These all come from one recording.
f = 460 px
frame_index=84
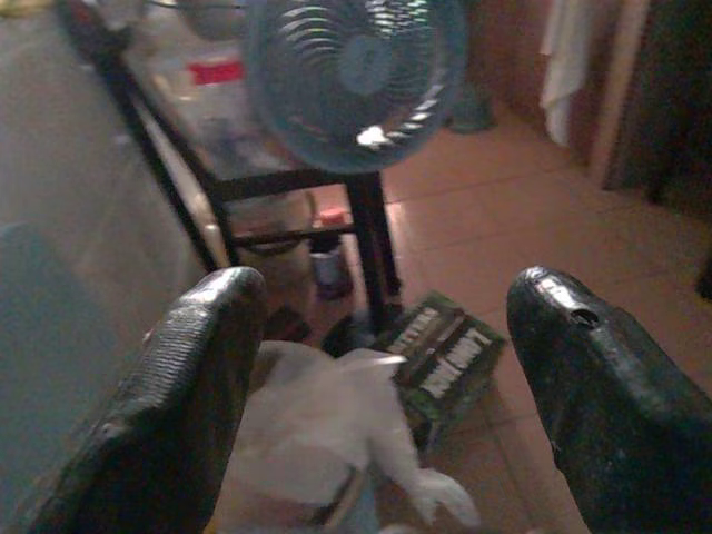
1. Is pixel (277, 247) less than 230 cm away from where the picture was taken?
yep
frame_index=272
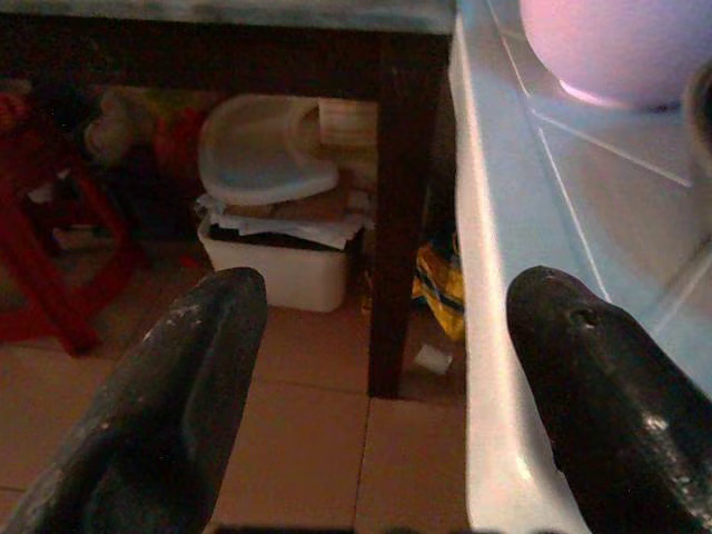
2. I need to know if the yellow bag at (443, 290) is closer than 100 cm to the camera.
yep
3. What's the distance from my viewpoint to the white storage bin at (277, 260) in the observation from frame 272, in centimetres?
87.5 cm
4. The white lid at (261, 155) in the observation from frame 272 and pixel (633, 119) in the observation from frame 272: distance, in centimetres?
80.2 cm
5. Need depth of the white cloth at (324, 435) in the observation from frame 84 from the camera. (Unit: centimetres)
43.6 cm
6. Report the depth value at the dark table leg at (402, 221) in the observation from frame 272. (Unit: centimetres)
55.1 cm
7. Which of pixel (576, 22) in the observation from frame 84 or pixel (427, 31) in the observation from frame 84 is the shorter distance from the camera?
pixel (427, 31) in the observation from frame 84
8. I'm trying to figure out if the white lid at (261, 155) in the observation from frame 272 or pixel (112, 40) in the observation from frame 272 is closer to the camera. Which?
pixel (112, 40) in the observation from frame 272
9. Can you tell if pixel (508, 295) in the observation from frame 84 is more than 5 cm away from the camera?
yep
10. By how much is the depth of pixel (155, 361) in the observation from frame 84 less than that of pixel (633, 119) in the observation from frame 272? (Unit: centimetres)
15.9 cm
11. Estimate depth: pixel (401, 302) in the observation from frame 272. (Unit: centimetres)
66.8 cm
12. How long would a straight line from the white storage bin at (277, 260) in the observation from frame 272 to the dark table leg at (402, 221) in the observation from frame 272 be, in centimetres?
38.8 cm
